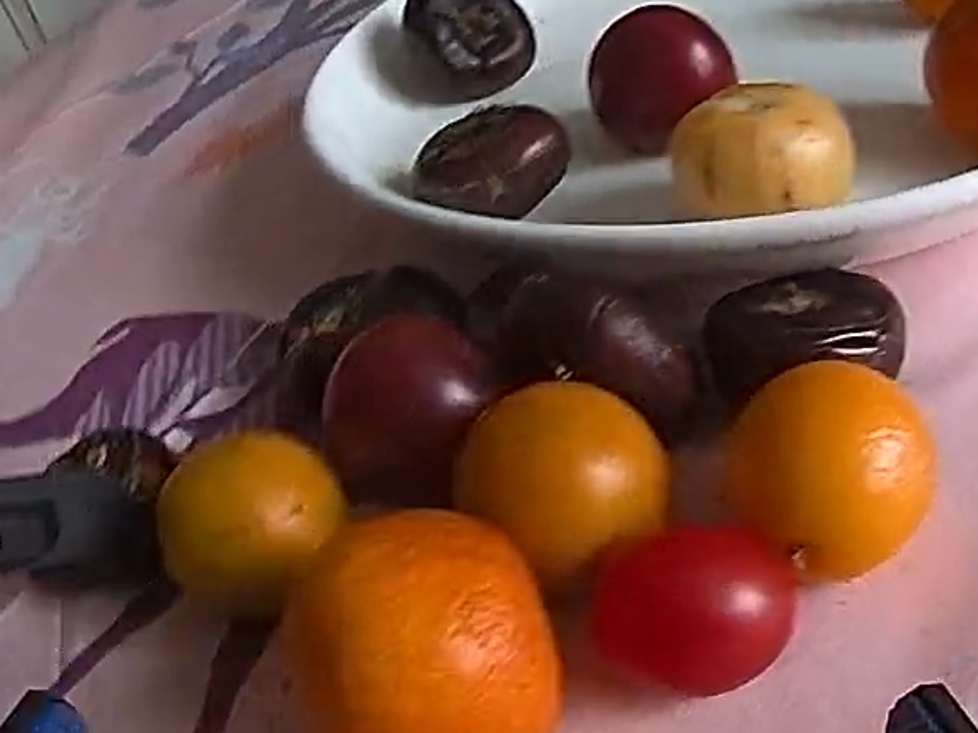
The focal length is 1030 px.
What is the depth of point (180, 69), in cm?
47.6
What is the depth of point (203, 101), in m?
0.43
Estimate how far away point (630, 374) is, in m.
0.19
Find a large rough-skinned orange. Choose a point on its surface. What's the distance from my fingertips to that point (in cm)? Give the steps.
Where the fingertips would meet: at (500, 698), depth: about 12.9 cm
Large rough-skinned orange: at (422, 656), depth: about 13.7 cm
Forward = object depth - fingertip depth = 13.7 - 12.9 = 0.8 cm
Right of the fingertips: about -1.0 cm
Down from the fingertips: about -0.4 cm
Straight-line distance = sqrt(forward^2 + right^2 + down^2) = sqrt(0.8^2 + (-1.0)^2 + (-0.4)^2) = 1.3 cm
